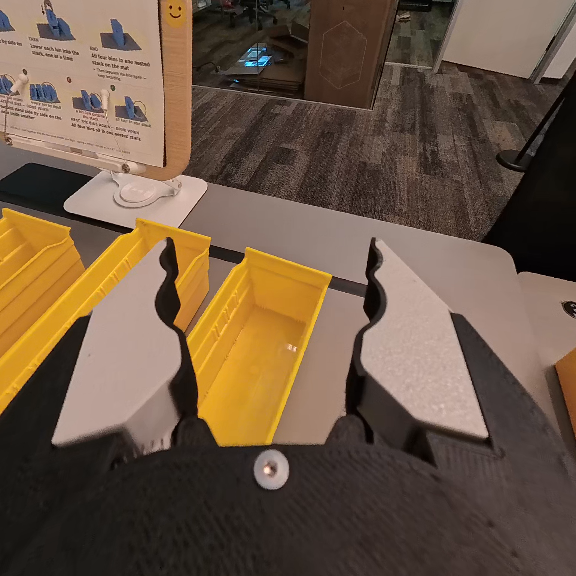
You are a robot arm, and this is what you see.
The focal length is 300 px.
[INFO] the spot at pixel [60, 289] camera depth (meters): 0.38
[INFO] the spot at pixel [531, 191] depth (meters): 0.57
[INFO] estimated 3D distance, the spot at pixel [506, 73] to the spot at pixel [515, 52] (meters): 0.19
